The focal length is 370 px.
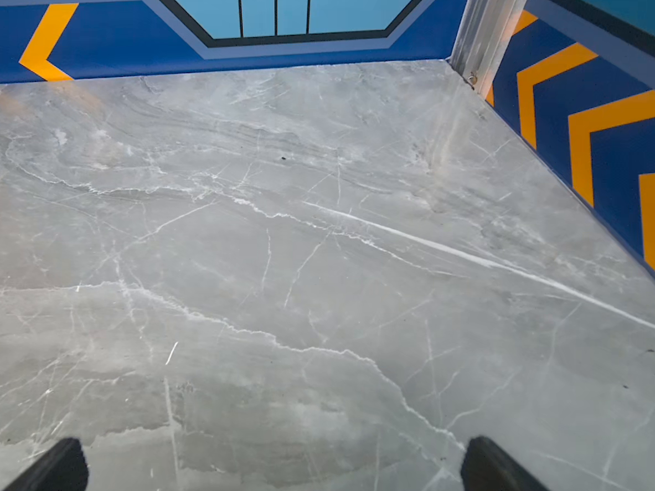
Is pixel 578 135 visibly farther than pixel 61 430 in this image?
Yes

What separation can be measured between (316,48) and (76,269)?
33.1 centimetres

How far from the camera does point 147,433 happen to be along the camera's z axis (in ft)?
0.499

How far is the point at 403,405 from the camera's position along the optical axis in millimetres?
175

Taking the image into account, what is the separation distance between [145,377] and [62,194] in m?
0.152

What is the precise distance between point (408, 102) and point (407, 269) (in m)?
0.195

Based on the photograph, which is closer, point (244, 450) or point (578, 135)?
point (244, 450)

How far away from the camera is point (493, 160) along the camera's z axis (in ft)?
1.016

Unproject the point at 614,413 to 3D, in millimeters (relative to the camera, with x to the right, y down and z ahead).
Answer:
(128, 71, 185)

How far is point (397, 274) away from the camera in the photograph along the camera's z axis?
0.733 ft

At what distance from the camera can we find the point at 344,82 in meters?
0.376

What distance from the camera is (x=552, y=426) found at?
17.7 cm

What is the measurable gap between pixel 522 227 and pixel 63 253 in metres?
0.289

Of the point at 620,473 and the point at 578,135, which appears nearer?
the point at 620,473

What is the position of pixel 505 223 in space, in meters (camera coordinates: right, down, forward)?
(0.115, -0.014, 0.262)

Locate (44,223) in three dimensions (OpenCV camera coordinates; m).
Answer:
(-0.183, -0.013, 0.220)

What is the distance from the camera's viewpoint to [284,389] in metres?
0.172

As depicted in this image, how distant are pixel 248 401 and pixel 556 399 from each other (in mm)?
143

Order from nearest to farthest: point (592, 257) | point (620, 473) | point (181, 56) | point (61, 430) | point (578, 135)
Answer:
1. point (61, 430)
2. point (620, 473)
3. point (592, 257)
4. point (578, 135)
5. point (181, 56)

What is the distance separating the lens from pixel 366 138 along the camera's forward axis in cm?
31.2

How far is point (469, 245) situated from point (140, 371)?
0.660 feet

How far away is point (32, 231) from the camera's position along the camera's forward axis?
8.47 inches

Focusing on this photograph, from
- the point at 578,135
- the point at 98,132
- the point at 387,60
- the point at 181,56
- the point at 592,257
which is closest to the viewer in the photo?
the point at 592,257
